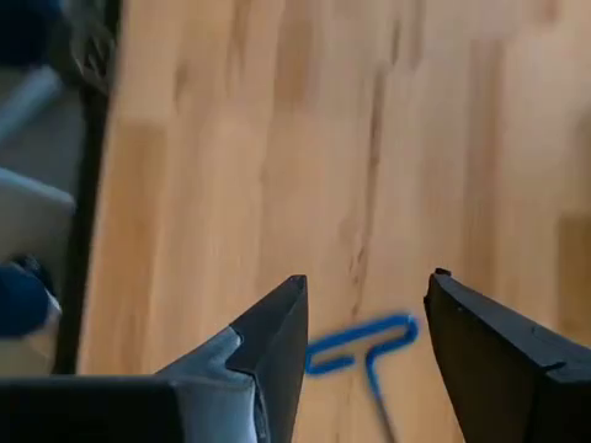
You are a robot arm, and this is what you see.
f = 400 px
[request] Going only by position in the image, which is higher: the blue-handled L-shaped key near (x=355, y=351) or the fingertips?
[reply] the fingertips
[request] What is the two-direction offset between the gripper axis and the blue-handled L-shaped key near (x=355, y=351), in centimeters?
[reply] 0.8 cm right / 16.6 cm down
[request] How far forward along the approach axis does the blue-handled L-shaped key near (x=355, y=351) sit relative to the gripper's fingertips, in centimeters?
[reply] 18.4 cm
